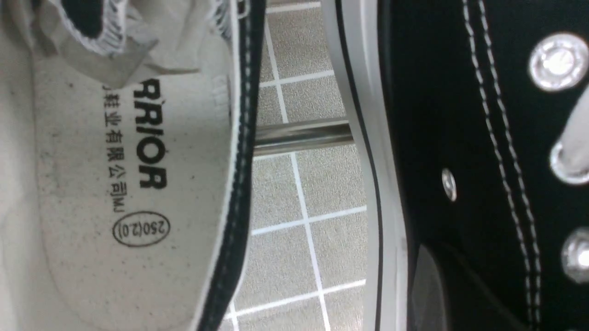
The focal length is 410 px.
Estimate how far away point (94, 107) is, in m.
0.127
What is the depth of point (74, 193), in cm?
12.7
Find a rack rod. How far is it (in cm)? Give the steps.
Position in the image: (301, 135)
Endpoints: (300, 121), (303, 150)
Size in the image = √((303 − 300)² + (150 − 121)²) = 29 px
True size ≈ 1.7 cm
Depth = focal length × true size / size in the image = 410 × 1.7 / 29 = 24.0 cm
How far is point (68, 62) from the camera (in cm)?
12.6
